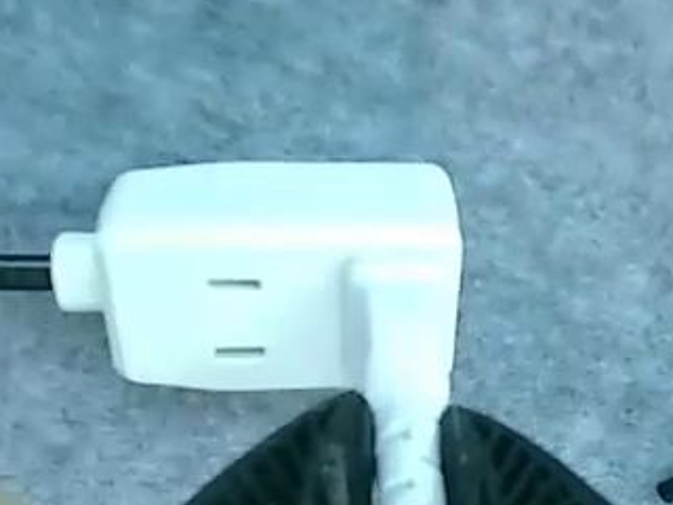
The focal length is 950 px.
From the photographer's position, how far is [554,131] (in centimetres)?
12.0

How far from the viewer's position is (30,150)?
0.121 m

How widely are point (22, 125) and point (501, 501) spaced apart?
71 mm

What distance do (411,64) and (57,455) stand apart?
8.3cm

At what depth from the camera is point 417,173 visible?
0.398 feet

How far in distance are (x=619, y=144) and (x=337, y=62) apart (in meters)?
0.039

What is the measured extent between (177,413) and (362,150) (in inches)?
2.09

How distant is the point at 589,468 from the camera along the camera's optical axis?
159 mm

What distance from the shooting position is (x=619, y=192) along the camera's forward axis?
0.126 metres

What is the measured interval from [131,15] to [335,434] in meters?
0.053

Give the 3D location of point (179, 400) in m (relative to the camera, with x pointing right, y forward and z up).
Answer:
(-0.023, 0.147, -0.022)

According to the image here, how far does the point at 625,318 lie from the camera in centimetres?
13.9

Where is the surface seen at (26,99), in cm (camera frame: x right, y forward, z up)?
(-3.5, 11.7, 1.8)

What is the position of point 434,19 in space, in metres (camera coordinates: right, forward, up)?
(0.011, 0.111, 0.027)

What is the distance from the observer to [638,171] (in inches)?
4.88

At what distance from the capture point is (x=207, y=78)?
0.115 m

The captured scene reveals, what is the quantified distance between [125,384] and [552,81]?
75 millimetres

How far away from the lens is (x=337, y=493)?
0.362 feet
